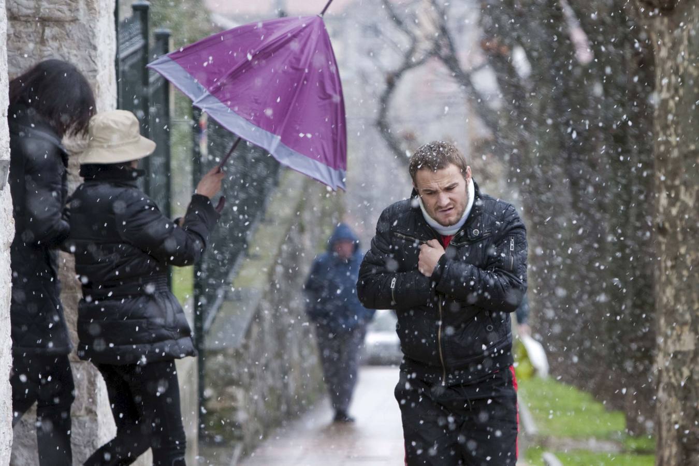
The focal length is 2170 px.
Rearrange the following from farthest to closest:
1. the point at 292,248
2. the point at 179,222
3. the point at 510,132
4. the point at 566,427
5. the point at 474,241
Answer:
the point at 510,132, the point at 292,248, the point at 566,427, the point at 179,222, the point at 474,241

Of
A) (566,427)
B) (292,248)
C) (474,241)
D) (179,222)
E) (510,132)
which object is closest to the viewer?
(474,241)

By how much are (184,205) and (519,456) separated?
10775 millimetres

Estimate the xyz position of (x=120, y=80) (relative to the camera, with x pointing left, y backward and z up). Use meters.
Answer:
(1.35, -12.83, 0.90)

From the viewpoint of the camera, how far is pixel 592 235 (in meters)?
28.3

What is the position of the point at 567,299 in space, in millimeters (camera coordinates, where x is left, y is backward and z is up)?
(-3108, -30937, -948)

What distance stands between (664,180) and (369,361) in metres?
44.7

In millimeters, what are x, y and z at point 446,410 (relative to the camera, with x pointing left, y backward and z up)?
(-407, -9148, -747)

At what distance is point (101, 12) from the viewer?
1159cm

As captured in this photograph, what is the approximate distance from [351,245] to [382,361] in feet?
109

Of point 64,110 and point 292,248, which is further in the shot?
point 292,248

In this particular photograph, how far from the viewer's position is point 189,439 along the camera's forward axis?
50.5 feet

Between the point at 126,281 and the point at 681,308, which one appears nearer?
the point at 126,281

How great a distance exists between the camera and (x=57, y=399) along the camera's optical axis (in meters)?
9.87

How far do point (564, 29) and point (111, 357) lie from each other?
18277 mm

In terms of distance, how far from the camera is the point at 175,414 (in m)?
10.2

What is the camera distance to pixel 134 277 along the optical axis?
10.1m

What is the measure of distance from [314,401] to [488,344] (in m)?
21.9

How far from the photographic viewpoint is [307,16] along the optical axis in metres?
11.1

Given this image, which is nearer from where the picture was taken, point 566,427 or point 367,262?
point 367,262

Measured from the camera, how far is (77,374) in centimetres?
1155

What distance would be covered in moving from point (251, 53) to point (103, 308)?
4.97ft

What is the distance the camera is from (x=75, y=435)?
38.2 ft
